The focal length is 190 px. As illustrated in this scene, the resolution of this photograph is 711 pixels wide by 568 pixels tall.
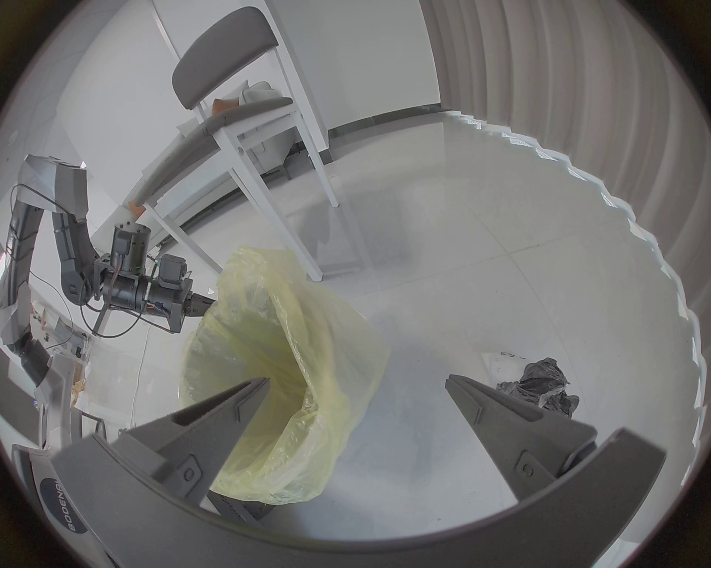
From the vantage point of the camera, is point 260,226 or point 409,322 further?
point 260,226

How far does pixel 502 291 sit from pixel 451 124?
58.42 inches

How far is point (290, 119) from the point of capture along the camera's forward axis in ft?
1.532

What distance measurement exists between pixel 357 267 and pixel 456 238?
0.942 ft

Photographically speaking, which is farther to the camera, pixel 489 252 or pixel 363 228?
pixel 363 228

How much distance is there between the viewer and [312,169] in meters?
1.159

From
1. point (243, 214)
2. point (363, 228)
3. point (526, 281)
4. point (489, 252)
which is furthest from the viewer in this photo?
point (243, 214)

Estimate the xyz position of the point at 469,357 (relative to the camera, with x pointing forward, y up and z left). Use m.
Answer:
(0.319, -0.138, -0.217)

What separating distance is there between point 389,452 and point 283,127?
2.870 feet

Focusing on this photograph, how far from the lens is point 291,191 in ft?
3.357

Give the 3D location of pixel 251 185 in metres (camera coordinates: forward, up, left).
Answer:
(0.305, 0.185, 0.192)

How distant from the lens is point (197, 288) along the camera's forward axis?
759mm

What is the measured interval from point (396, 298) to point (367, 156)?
99.4 centimetres

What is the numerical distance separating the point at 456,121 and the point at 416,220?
1385mm

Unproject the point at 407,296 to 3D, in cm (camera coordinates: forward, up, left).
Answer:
(43.4, -2.5, -12.2)

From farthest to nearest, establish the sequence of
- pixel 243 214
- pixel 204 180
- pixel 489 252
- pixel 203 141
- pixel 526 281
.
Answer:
pixel 243 214 → pixel 489 252 → pixel 526 281 → pixel 204 180 → pixel 203 141

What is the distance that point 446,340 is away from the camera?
352mm

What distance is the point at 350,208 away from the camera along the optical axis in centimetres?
71.9

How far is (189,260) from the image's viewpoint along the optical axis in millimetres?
1000

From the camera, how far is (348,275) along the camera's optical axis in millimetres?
522

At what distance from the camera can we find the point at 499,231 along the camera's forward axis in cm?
45.1

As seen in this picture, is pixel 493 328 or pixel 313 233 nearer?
pixel 493 328

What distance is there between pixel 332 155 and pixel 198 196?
1.018 meters
